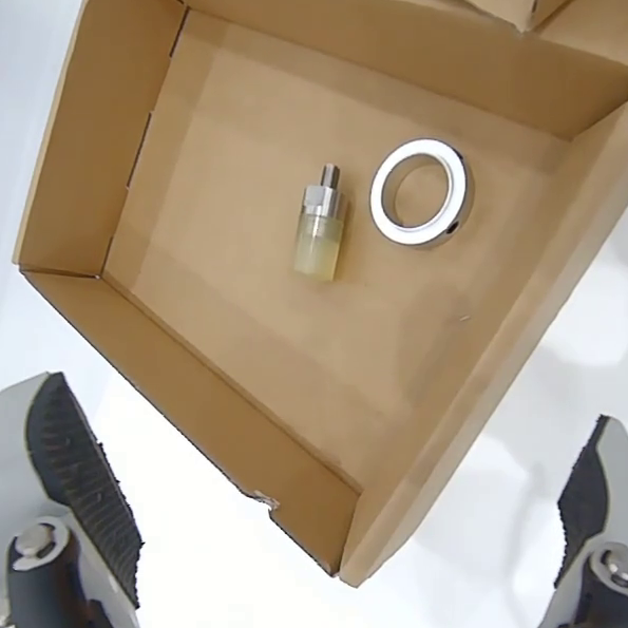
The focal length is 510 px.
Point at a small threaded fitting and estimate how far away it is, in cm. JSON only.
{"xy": [323, 226], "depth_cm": 26.8}
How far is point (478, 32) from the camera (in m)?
0.172
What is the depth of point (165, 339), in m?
0.349
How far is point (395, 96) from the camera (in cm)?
25.9
